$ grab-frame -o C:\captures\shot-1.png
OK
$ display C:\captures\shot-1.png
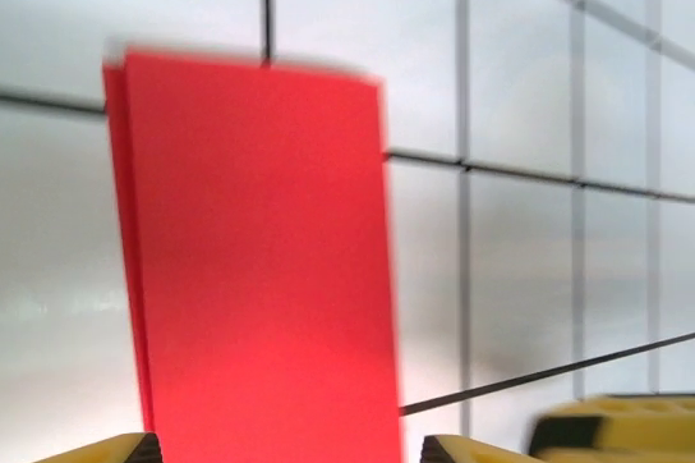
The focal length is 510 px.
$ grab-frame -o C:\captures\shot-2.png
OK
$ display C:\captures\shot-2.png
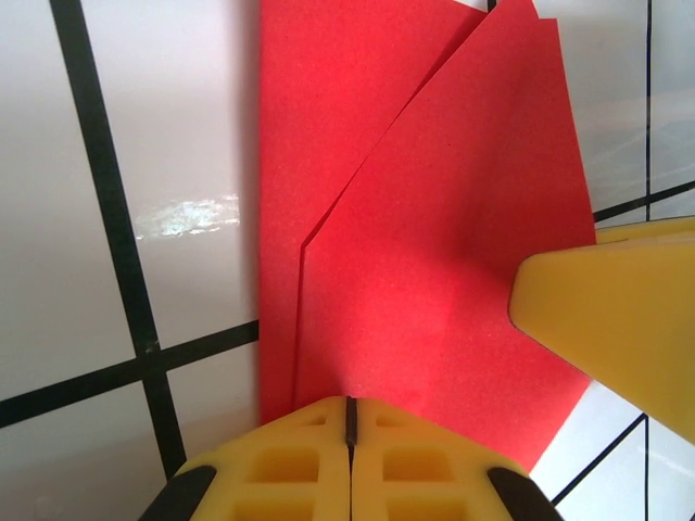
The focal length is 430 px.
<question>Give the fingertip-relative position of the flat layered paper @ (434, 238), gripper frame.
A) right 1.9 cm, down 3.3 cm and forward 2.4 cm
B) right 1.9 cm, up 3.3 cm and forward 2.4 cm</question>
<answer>B</answer>
